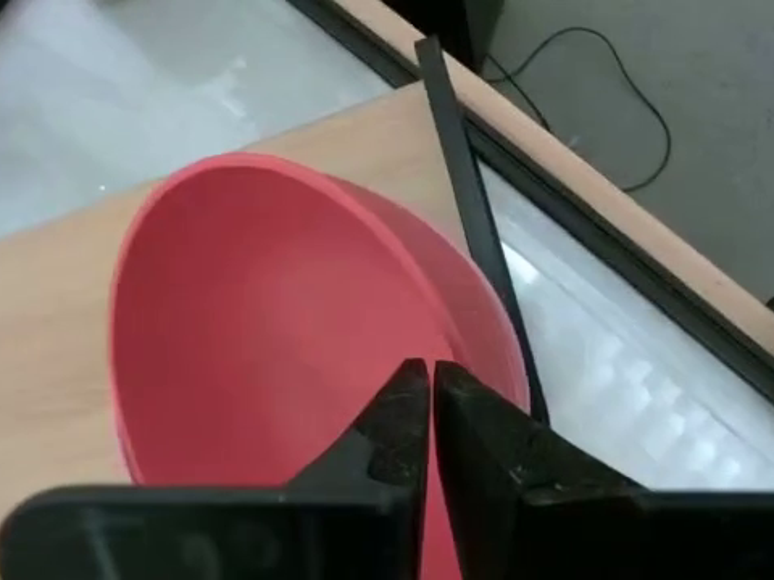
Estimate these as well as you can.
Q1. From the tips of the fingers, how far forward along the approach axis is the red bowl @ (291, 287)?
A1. approx. 7.0 centimetres

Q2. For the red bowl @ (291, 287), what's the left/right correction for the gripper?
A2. 4.0 centimetres to the left

